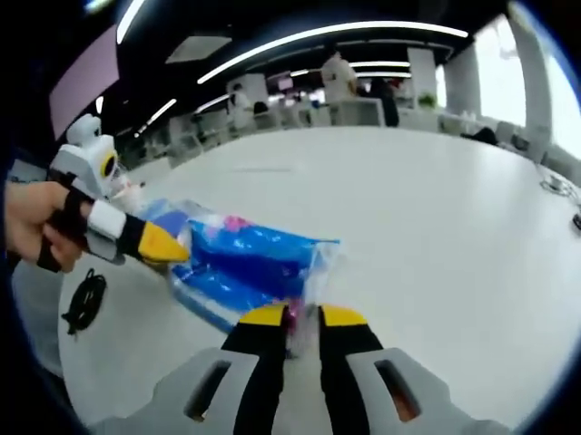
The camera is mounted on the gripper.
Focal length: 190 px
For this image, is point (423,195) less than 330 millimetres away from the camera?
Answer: yes
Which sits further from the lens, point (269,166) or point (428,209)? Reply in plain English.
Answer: I'd go with point (269,166).
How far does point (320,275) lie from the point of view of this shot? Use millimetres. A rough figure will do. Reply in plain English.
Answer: 150 millimetres or so.
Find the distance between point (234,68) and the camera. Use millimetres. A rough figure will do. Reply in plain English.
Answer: About 3490 millimetres from the camera.
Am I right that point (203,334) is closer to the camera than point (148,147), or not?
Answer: yes
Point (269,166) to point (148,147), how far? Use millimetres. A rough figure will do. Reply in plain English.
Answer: About 5176 millimetres apart.
